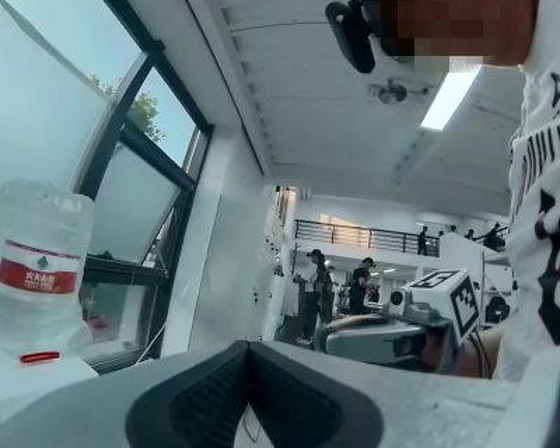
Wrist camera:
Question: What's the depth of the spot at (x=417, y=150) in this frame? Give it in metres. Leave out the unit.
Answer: 2.222

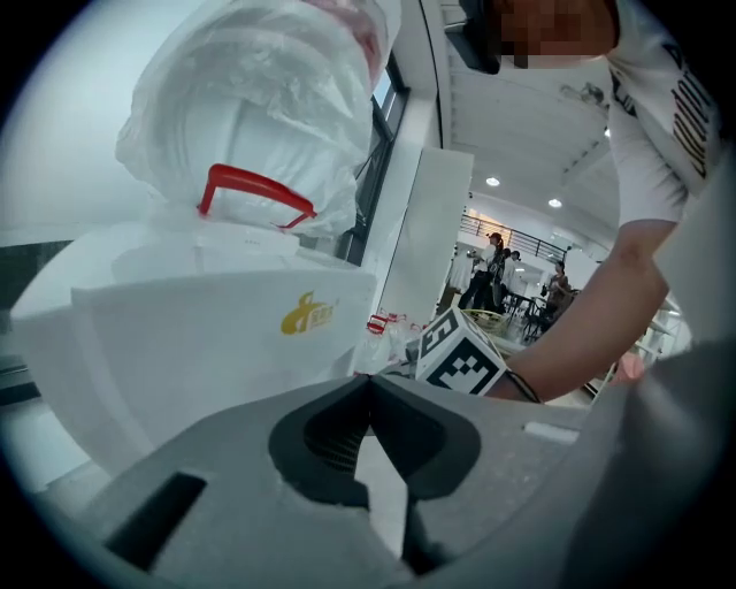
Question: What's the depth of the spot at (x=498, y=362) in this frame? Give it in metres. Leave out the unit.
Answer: 0.127

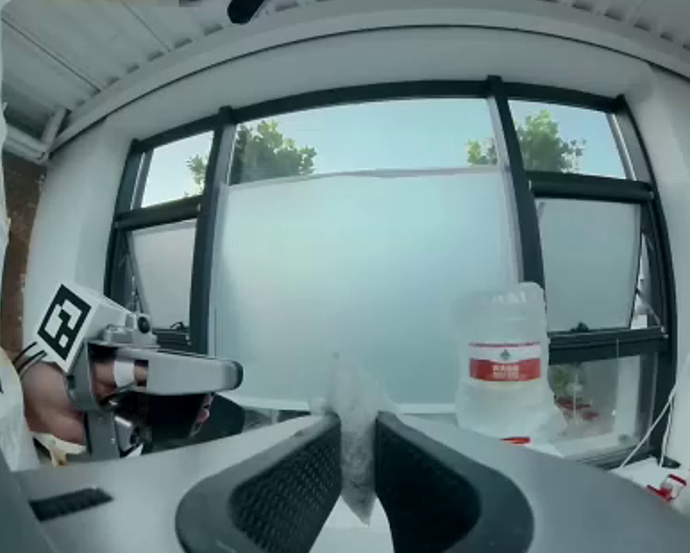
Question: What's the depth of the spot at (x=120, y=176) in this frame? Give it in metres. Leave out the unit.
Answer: 1.723

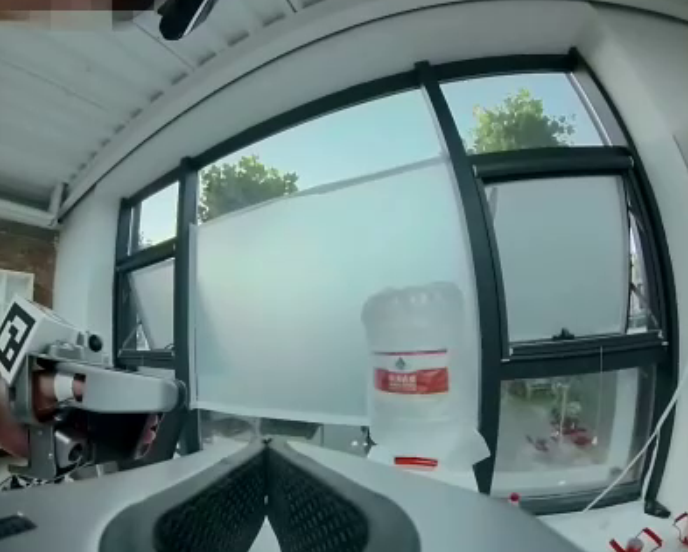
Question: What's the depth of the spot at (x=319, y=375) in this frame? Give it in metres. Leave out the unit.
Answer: 1.270

